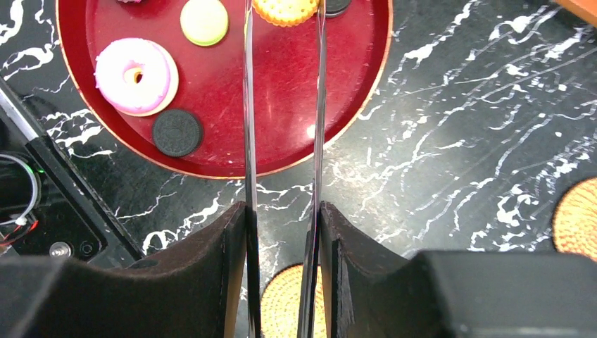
> Is the pink toy donut seen at [135, 66] less than 0.41 m from where the fingers end? (Y/N)
Y
> On which side, left or right, of the fingers is the orange cookie seen at [575, 217]? Tell me briefly.
Right.
> Measured only along the gripper's pointing direction, how far away from the fingertips is the orange cookie seen at [575, 217] in m? No need to be exact. Tell me briefly.
0.08 m or so.
